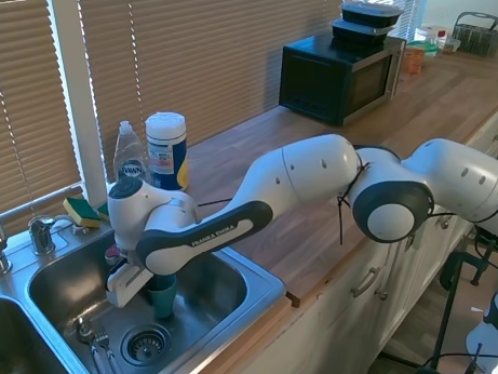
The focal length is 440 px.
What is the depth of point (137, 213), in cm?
84.2
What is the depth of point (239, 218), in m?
0.73
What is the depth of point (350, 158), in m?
0.71
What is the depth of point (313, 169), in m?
0.72
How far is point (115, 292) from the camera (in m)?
0.89
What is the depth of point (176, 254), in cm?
76.5
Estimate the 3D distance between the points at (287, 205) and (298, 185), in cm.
4.7
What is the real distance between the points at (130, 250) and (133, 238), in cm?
3.1
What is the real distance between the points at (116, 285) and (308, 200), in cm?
42.5
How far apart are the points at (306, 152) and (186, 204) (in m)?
0.26
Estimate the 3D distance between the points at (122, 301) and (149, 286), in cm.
9.9
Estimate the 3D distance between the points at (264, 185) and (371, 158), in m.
0.19
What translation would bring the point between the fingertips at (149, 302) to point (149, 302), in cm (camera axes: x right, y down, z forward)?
0.2, -0.7, -2.1
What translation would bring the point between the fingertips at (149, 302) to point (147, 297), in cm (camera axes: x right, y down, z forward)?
-0.1, -2.1, -3.4
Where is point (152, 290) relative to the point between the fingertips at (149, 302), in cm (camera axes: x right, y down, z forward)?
1.0, -3.5, -2.3
